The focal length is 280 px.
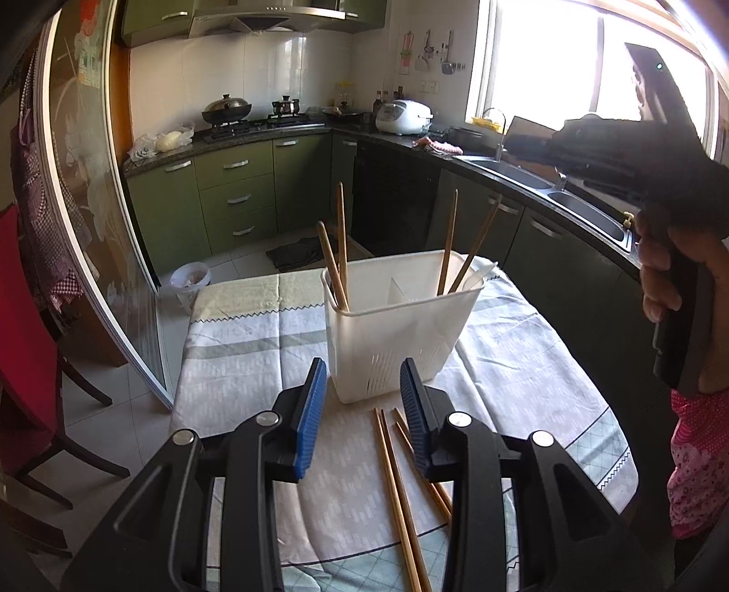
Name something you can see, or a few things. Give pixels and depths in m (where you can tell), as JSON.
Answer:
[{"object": "small bin", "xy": [189, 280], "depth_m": 1.338}, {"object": "glass sliding door", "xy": [87, 228]}, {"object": "cloth-covered table", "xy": [237, 364], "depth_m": 0.339}, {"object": "white plastic utensil basket", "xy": [401, 328], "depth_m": 0.237}, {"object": "sink counter", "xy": [547, 187]}]

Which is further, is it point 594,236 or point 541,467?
point 594,236

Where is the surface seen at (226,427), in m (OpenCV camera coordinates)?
(-0.157, 0.149, 0.272)

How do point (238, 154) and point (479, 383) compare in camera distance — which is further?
point (238, 154)

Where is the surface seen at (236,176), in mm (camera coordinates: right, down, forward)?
(-719, -700, 1387)

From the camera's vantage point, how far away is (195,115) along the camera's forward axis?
1345 millimetres

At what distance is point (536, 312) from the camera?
0.45 m

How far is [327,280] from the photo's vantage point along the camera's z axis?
9.21 inches

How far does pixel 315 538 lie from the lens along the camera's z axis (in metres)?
0.19

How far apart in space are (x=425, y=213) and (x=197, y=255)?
1.36 meters

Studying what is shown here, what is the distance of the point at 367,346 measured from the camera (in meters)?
0.24

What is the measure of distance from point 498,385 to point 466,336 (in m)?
0.09

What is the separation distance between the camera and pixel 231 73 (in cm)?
130.0

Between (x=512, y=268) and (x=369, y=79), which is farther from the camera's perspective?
(x=369, y=79)

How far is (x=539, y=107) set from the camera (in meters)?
1.03

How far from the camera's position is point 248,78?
1397mm

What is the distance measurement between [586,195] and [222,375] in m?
1.52

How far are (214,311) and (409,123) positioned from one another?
142.9 centimetres
